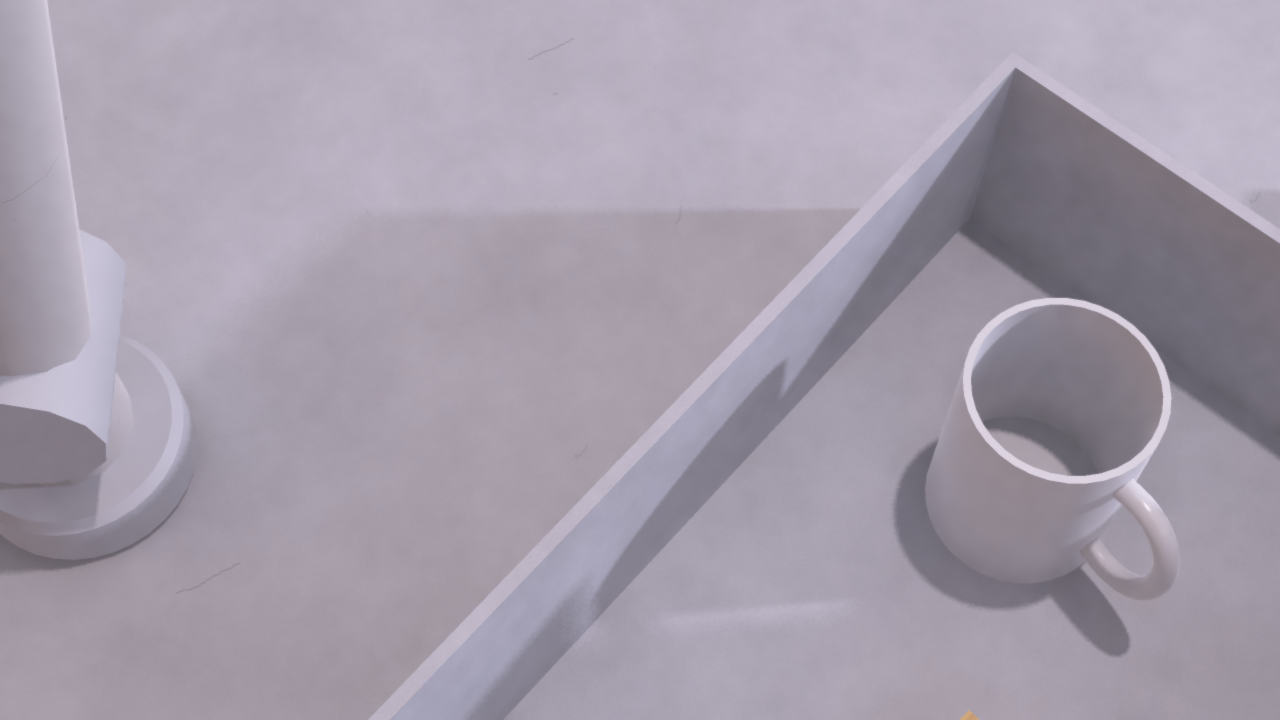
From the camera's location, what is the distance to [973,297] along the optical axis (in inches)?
33.35

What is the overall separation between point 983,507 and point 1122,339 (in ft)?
0.28

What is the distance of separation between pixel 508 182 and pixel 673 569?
0.21 meters

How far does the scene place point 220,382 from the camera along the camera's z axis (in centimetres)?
83.0

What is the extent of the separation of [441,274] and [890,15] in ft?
0.85

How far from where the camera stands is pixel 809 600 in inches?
30.76

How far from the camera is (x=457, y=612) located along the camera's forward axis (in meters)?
0.78

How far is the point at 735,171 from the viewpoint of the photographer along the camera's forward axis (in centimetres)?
88.1

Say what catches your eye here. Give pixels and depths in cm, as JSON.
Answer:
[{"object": "mug", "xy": [1056, 420], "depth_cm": 80.8}]

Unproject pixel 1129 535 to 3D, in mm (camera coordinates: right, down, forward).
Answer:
(206, 74, 795)

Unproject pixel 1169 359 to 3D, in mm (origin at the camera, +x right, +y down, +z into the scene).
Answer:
(234, 0, 833)

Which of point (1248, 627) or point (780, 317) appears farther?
point (1248, 627)

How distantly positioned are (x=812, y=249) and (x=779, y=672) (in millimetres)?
203

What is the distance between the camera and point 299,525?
2.623 feet

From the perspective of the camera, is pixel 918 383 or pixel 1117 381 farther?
pixel 918 383

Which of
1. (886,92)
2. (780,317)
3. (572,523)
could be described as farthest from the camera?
(886,92)

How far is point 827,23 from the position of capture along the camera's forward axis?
920mm

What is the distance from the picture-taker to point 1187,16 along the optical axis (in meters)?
0.92
